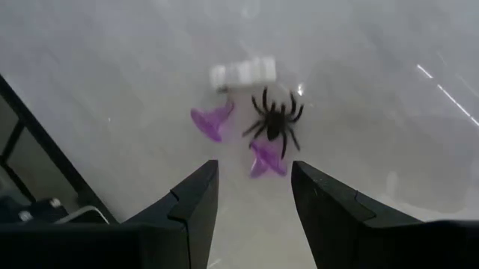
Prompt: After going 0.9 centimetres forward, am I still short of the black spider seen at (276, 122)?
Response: yes

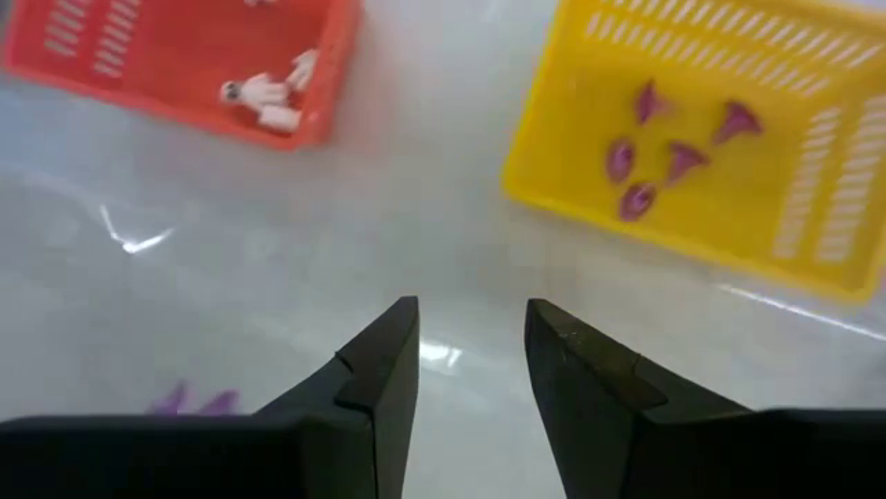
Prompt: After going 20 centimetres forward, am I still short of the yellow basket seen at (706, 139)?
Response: no

